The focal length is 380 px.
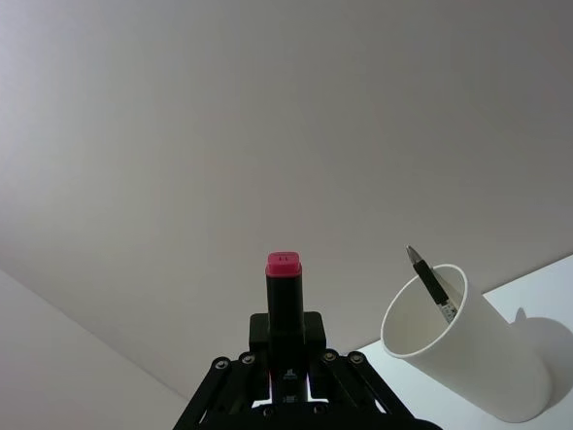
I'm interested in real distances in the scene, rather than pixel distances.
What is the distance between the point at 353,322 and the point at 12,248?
709mm

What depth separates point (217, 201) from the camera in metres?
0.496

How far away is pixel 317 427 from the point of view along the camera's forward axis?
10.3 centimetres

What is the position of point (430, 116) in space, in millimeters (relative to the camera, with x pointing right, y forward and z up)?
(129, 344, 88)

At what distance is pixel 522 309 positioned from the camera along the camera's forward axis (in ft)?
1.240

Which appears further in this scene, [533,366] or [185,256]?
[185,256]

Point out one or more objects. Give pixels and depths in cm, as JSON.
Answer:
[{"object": "cup", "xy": [458, 352], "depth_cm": 27.2}]

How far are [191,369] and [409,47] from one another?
75.5cm

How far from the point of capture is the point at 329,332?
574mm

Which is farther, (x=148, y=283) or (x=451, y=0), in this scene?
(x=148, y=283)

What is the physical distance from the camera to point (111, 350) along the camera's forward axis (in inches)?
31.91

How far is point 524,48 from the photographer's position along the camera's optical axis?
0.290 meters

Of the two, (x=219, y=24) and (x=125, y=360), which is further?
(x=125, y=360)

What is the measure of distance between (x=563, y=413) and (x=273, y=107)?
35.2 centimetres

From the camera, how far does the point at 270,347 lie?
0.502 feet

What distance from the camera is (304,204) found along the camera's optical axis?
45.2cm

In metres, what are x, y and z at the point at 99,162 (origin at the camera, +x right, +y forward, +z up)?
(-0.260, 0.523, 0.072)

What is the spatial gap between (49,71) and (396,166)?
0.429m
